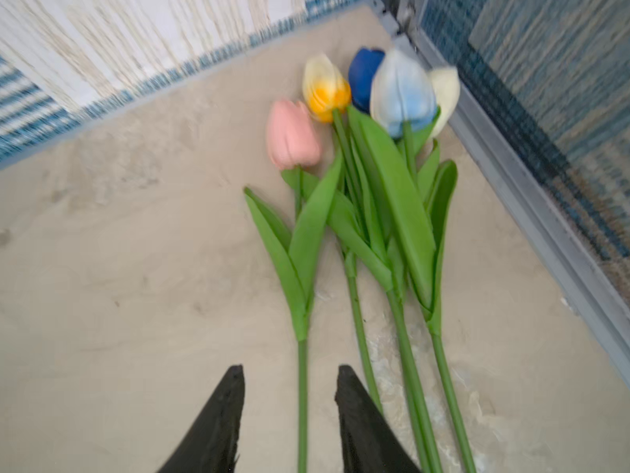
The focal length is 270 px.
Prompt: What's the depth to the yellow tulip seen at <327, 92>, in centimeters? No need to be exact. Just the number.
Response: 18

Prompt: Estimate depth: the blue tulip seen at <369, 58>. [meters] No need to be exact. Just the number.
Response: 0.18

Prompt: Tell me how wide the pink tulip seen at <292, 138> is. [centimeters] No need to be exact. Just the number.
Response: 3

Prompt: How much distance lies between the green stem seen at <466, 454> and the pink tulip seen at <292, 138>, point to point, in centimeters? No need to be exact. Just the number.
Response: 19

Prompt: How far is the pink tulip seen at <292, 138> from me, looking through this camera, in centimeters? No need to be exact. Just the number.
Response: 17

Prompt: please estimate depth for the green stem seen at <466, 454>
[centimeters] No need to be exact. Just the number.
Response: 14

